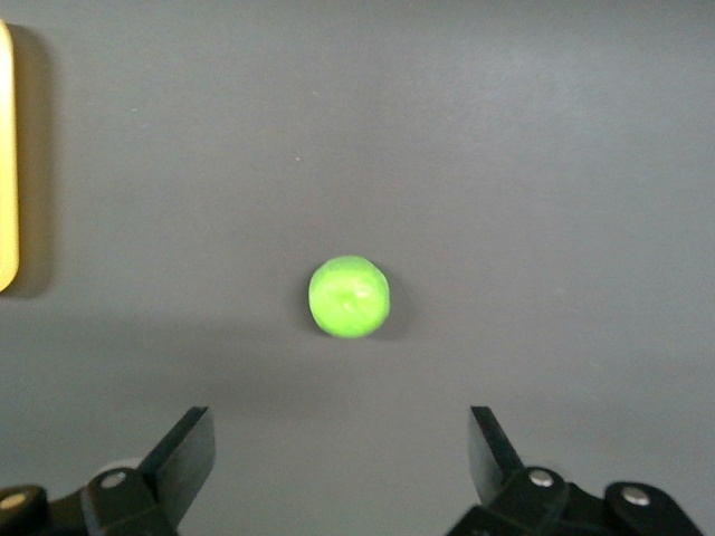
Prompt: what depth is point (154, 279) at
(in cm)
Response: It's 43.3 centimetres away.

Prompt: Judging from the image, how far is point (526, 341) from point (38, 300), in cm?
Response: It's about 49.9 centimetres.

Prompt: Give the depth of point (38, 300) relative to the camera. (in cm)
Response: Looks like 43.6 centimetres.

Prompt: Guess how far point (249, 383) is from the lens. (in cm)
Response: 44.7 centimetres or so.

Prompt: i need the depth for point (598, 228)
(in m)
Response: The camera is 0.422 metres from point (598, 228).

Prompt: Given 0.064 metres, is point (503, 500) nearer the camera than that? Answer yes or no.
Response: No

